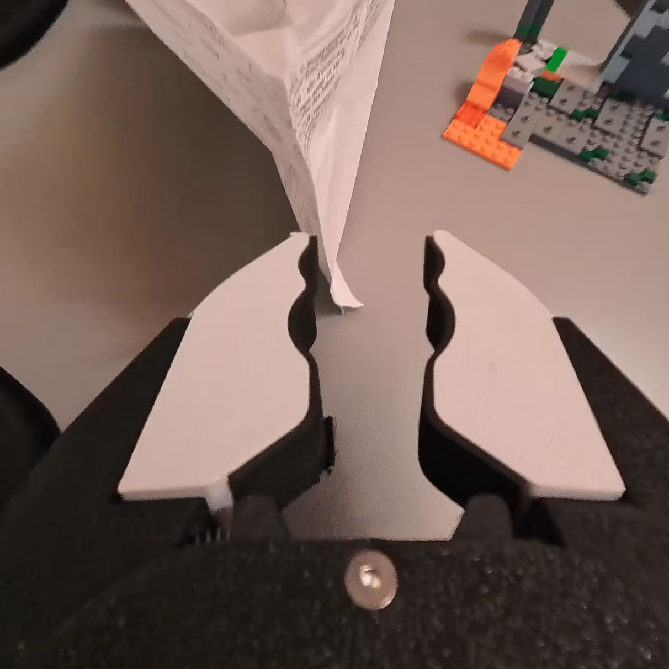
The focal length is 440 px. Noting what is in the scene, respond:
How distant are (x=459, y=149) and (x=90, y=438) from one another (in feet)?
0.854

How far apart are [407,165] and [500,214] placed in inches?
2.52

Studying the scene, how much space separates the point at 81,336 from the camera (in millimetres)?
224

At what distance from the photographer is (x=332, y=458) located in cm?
20.5

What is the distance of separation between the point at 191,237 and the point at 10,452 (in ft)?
0.390

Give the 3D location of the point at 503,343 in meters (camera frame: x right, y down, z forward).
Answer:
(0.033, 0.001, 0.086)

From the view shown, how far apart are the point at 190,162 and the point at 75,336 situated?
0.114m

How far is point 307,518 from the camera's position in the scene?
19.9cm

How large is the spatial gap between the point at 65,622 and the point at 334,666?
0.031 metres

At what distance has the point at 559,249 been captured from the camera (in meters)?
0.241

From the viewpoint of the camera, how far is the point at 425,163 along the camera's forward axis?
0.260 metres

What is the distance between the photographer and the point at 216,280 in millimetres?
234

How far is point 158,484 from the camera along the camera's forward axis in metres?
0.069

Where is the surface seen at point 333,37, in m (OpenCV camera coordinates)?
(0.000, -0.091, 0.123)

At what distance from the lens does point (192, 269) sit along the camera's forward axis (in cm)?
23.6

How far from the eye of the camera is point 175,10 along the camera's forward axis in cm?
11.7

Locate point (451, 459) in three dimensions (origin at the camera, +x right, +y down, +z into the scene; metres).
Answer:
(0.019, 0.019, 0.073)
